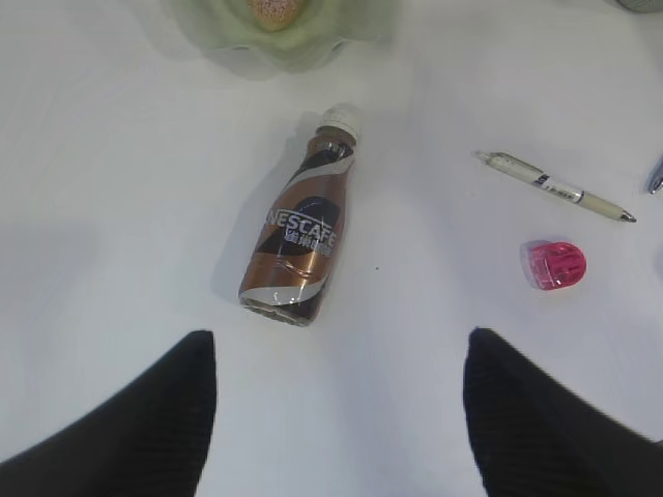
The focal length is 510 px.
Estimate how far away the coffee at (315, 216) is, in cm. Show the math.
Real size ≈ 5.4 cm
Edges: (274, 201), (344, 227)
Apparent size = √((344 - 274)² + (227 - 201)²) = 75 px
Distance = focal length × real size / apparent size = 510 × 5.4 / 75 = 36.7 cm
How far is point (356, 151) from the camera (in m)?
0.429
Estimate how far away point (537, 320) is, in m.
0.422
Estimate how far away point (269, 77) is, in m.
0.432
